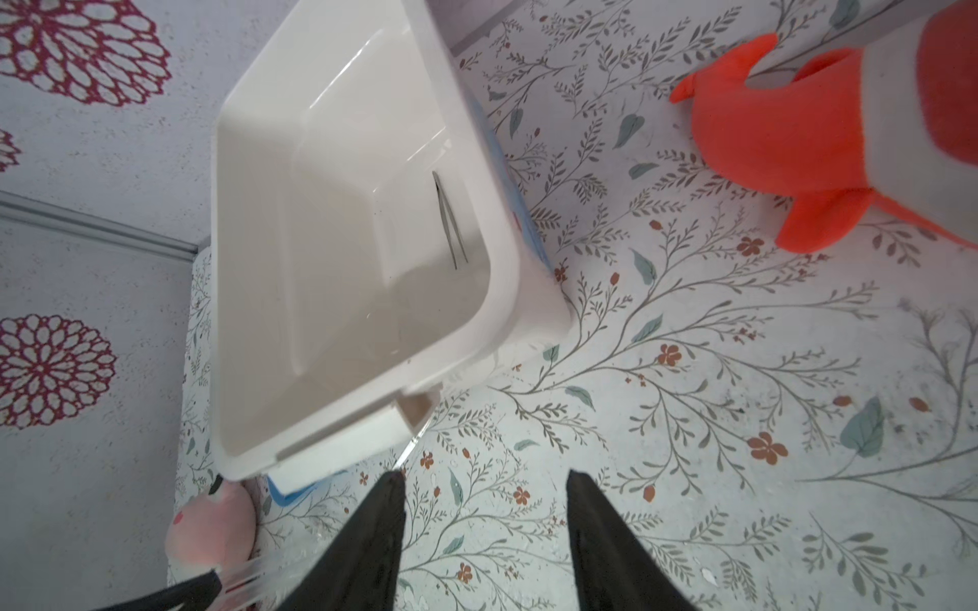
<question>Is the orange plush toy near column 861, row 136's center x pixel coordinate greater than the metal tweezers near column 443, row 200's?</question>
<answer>yes</answer>
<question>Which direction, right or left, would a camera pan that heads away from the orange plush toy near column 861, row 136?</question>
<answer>left</answer>
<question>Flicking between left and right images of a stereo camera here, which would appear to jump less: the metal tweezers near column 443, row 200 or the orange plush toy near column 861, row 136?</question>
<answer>the metal tweezers</answer>
